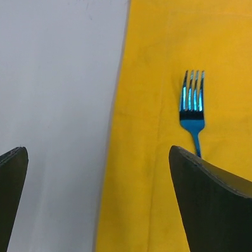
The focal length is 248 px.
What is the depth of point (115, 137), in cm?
22.9
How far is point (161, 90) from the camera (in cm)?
24.7
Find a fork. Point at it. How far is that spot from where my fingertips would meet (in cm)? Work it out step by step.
Where the fingertips would meet: pixel (97, 154), depth ≈ 14.9 cm
Fork: pixel (192, 102), depth ≈ 23.9 cm
Ahead = object depth - fingertip depth = 23.9 - 14.9 = 9.0 cm
Right of the fingertips ≈ 9.3 cm
Down from the fingertips ≈ -3.8 cm
Straight-line distance = √(ahead² + right² + down²) = √(9.0² + 9.3² + (-3.8)²) = 13.5 cm
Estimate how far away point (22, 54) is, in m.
0.267
